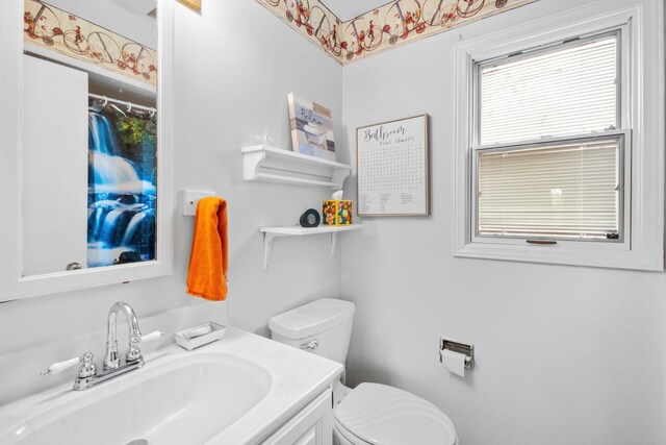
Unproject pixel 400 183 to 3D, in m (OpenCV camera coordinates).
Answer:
(0.36, -0.21, 1.63)

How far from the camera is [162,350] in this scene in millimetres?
972

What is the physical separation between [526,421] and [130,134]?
190 centimetres

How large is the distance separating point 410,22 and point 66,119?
1576 millimetres

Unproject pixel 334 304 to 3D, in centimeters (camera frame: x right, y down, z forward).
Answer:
(1, 43, 159)

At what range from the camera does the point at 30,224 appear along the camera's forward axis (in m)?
0.74

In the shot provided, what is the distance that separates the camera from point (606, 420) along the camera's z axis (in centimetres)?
120

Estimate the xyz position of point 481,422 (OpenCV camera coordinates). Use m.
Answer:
(0.70, 0.95, 1.44)

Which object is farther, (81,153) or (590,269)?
(590,269)

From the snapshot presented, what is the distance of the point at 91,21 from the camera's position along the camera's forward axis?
0.83m

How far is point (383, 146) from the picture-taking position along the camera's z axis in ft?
5.52

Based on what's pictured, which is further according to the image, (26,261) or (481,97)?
(481,97)

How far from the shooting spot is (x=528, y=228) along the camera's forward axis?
1390 mm

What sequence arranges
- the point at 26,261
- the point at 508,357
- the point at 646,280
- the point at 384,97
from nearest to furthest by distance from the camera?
the point at 26,261
the point at 646,280
the point at 508,357
the point at 384,97

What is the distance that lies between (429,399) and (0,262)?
174 cm

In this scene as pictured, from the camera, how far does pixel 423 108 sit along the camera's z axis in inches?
62.0

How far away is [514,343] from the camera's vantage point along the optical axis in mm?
1362

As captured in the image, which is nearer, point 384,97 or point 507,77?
point 507,77

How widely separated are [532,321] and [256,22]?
1772mm

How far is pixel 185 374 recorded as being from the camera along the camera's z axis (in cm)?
91

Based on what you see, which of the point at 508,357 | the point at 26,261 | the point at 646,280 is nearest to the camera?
the point at 26,261

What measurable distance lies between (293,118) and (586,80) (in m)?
1.27

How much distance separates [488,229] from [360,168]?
751mm
